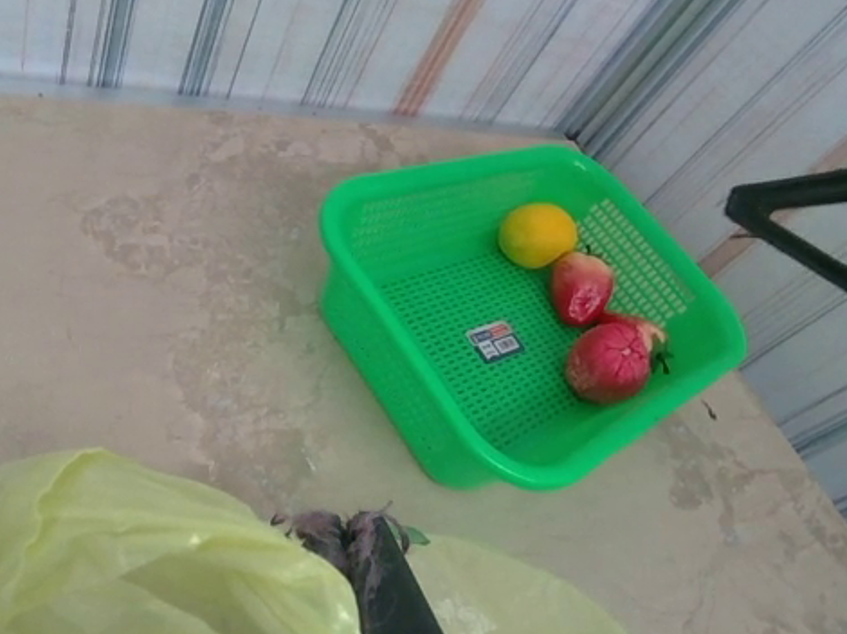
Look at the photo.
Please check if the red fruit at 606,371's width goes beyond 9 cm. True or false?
false

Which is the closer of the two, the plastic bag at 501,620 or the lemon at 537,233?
That would be the plastic bag.

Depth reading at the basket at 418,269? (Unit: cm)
Roughly 65.0 cm from the viewpoint.

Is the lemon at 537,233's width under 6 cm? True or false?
false

